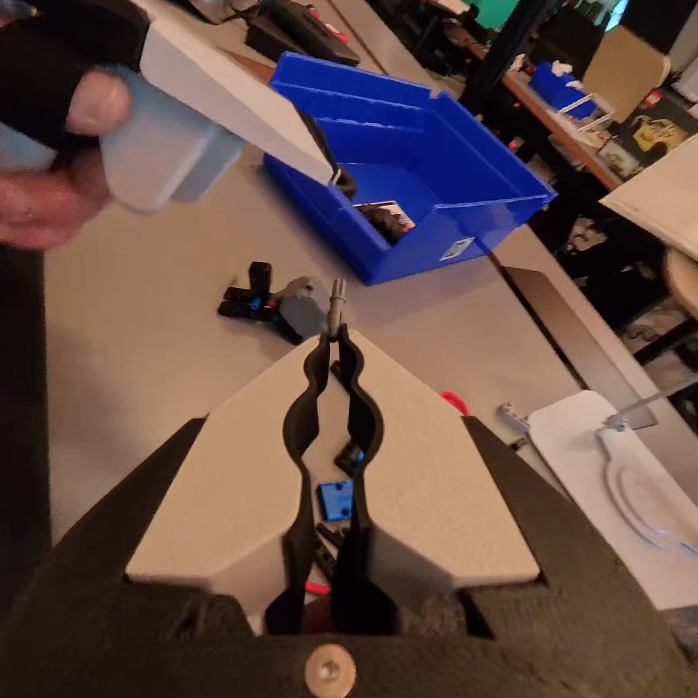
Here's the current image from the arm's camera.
From the camera's point of view, is the table located at (156, 363) or pixel (667, 216) farther away?
A) pixel (667, 216)
B) the table located at (156, 363)
-> A) pixel (667, 216)
How much larger is the depth of the blue bin located at (404, 164) than that of pixel (109, 60)?
A) 13.1in
B) 8.4in
C) 20.3in
-> C) 20.3in
For this image, determine the depth of pixel (240, 437).
A) 3.4in
B) 1.6in
C) 7.2in
D) 15.1in
-> A) 3.4in
How far is the grey pin located at (336, 301) to the blue bin located at (404, 164)?
A) 22.0in
B) 10.5in
C) 5.0in
-> A) 22.0in
Of pixel (240, 9) and the grey pin located at (336, 301), which is a longer way from the camera?
A) pixel (240, 9)
B) the grey pin located at (336, 301)
-> A) pixel (240, 9)
The table located at (156, 363) to pixel (493, 127), how far?
A) 104.2in
B) 28.7in
C) 198.7in
D) 54.7in
-> A) 104.2in
quick check: pixel (493, 127) or pixel (653, 333) closer to cam?
A) pixel (493, 127)
B) pixel (653, 333)
-> B) pixel (653, 333)
the depth at pixel (485, 415)?
A) 15.0in
B) 8.0in
C) 4.3in
D) 2.3in
-> A) 15.0in
